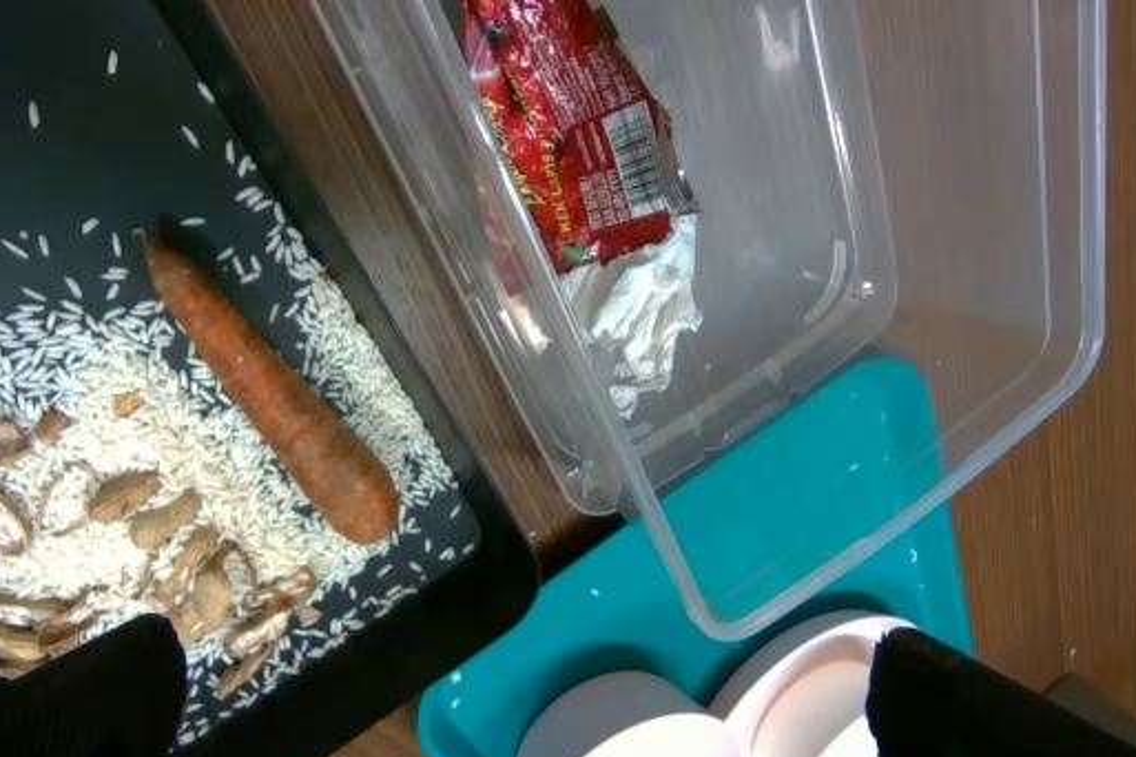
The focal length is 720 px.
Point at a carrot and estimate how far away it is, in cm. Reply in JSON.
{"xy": [328, 457], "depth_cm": 24.4}
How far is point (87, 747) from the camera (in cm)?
7.6
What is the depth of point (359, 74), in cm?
23.2
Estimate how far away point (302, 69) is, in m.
0.225
